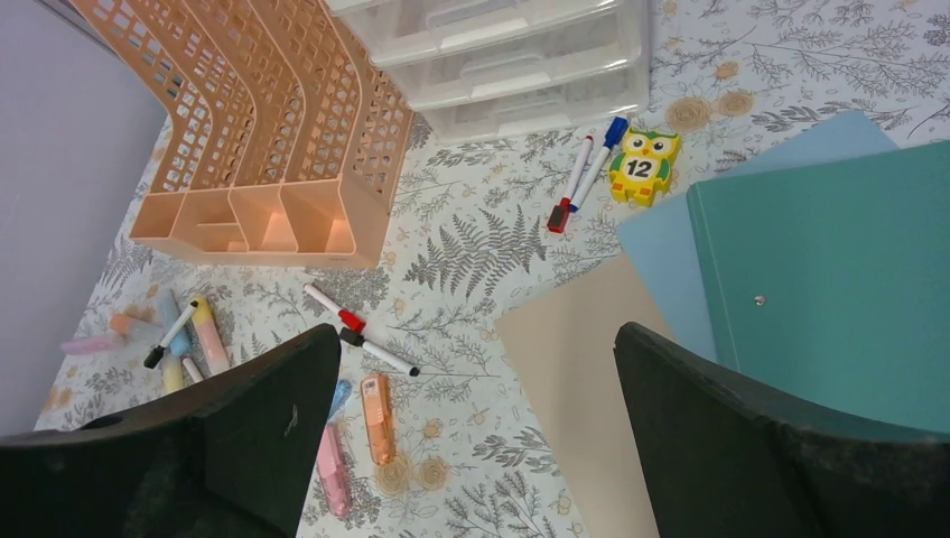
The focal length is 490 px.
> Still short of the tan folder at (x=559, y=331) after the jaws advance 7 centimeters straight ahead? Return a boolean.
True
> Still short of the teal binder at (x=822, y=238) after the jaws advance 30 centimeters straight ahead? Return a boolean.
False
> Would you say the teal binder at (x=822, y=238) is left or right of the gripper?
Right
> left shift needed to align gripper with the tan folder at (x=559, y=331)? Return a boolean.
False
